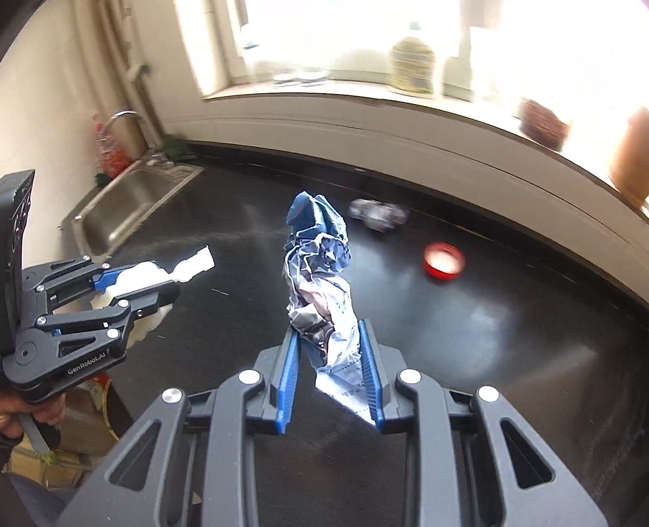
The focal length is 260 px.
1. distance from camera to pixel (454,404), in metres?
0.067 m, roughly.
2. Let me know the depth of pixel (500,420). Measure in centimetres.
Estimated at 5.1 cm.
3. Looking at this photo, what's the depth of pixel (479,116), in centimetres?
25.5 cm.
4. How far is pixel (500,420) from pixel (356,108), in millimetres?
They're about 398 mm apart.
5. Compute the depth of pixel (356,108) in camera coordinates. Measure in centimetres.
It's 33.8 cm away.
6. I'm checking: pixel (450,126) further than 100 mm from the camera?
Yes.
